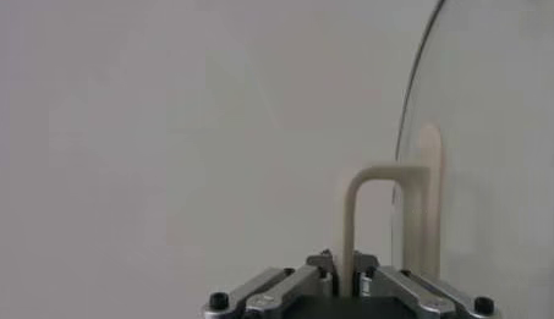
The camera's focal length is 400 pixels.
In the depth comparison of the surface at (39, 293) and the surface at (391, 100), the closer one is the surface at (391, 100).
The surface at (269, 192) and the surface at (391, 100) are 226 millimeters apart.
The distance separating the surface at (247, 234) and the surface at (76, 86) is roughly 349 millimeters.
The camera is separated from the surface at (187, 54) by 626 millimeters.
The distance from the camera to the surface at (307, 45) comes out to 591 millimeters.
